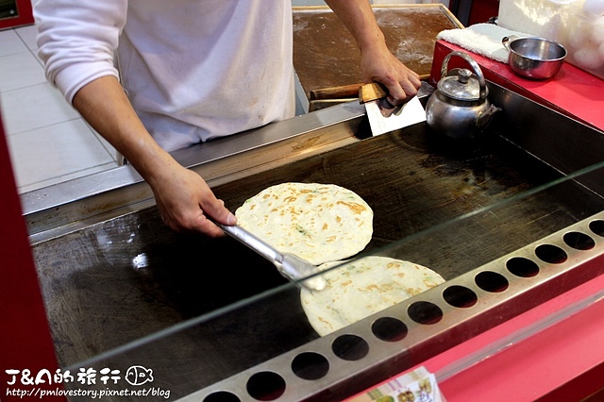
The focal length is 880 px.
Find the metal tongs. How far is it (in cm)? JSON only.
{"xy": [278, 259], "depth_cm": 124.1}
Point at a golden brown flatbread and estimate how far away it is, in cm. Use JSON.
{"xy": [362, 290], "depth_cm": 110.0}
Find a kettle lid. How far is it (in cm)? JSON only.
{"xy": [461, 86], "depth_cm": 159.1}
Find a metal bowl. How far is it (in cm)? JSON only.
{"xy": [534, 57], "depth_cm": 169.3}
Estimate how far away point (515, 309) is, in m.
1.14
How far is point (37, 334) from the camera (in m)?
0.91
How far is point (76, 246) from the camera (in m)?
1.37
